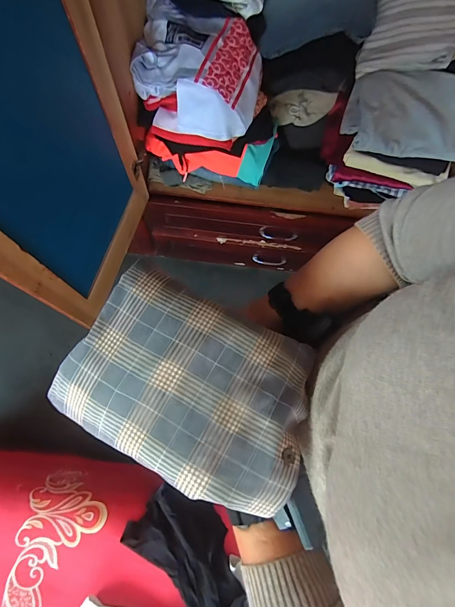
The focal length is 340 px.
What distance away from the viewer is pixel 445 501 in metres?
0.180

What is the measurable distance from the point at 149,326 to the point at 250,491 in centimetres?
16.5

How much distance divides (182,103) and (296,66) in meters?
0.298

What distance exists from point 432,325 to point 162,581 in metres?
0.787

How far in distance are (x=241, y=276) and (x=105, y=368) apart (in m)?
1.158

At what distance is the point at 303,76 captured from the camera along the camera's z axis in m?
0.825

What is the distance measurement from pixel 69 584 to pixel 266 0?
1309mm

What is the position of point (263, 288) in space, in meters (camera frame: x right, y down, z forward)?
(0.154, -0.064, 1.454)

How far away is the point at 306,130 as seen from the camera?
91.8 centimetres

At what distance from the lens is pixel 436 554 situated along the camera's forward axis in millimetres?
175

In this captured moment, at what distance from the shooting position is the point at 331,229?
1020mm

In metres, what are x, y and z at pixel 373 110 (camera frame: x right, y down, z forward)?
(0.328, -0.435, 0.773)

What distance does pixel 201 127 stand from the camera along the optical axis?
76.7 cm

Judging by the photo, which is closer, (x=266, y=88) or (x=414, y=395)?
(x=414, y=395)

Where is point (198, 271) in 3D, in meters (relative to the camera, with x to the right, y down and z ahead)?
(-0.122, -0.133, 1.430)

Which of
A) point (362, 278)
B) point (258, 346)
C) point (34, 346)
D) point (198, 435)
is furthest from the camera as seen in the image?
point (34, 346)

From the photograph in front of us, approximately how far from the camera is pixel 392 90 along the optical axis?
0.795 m

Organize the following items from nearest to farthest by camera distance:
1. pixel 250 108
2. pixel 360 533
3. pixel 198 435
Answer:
pixel 360 533 → pixel 198 435 → pixel 250 108

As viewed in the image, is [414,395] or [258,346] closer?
[414,395]

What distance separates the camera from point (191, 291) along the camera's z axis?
1.446m

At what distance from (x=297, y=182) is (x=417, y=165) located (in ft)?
0.970

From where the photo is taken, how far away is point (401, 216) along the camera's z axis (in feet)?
1.126
